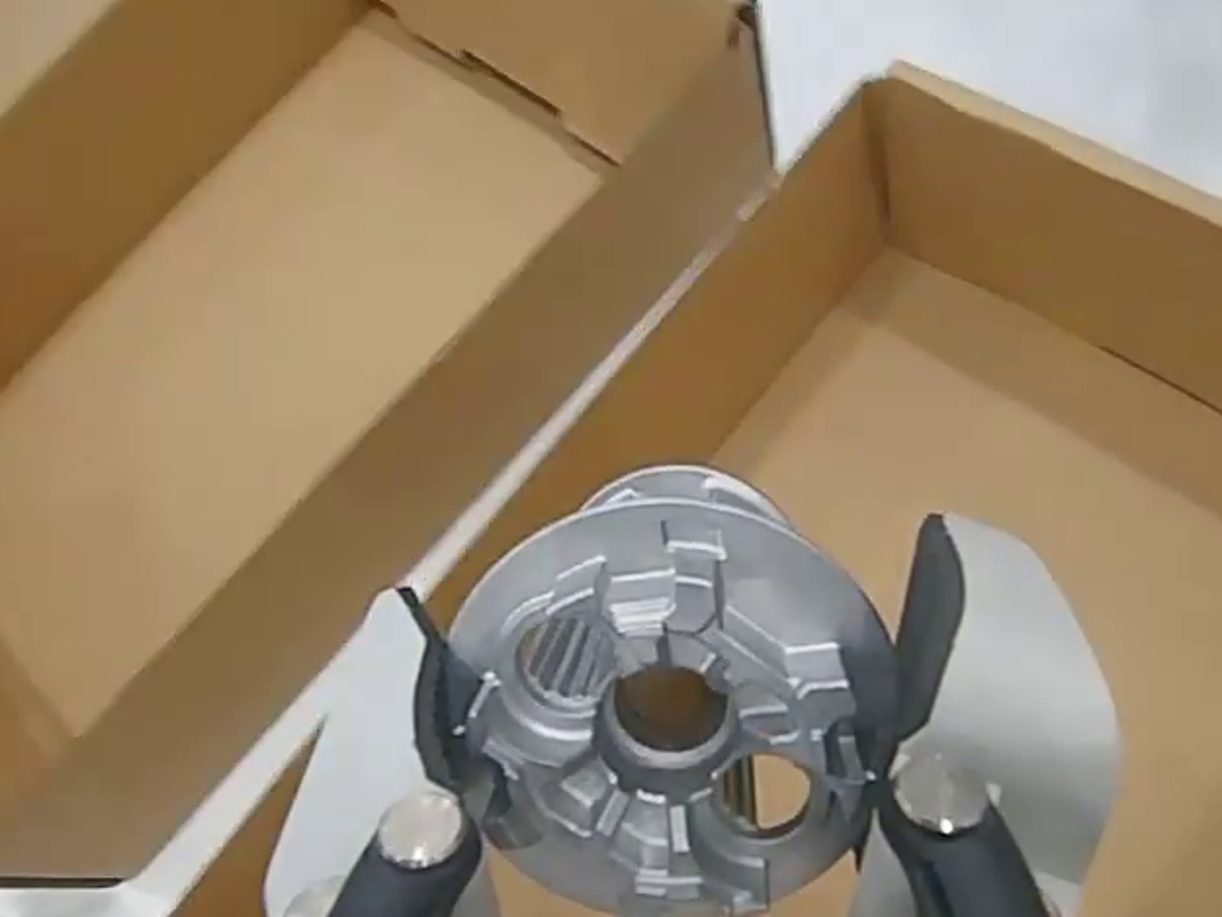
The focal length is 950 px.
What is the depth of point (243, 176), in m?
0.378
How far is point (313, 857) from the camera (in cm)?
9.2
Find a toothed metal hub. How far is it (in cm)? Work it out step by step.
Pixel: (665, 638)
Endpoints: (553, 525), (791, 891)
Apparent size = sqrt((791 - 553)**2 + (891 - 525)**2) = 437 px
True size ~ 5.2 cm
Depth = focal length * true size / apparent size = 950 * 5.2 / 437 = 11.3 cm
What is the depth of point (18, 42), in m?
0.359
